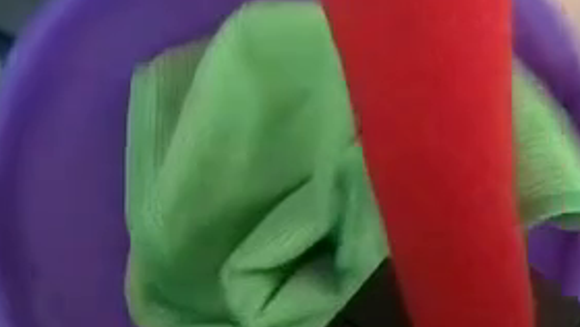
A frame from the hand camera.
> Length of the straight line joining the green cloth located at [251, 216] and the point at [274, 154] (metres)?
0.019
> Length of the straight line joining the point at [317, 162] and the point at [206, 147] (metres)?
0.031
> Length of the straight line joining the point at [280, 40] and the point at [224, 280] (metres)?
0.069
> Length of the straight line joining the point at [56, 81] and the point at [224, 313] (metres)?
0.081
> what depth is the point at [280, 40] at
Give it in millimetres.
192
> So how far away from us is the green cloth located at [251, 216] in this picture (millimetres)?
198
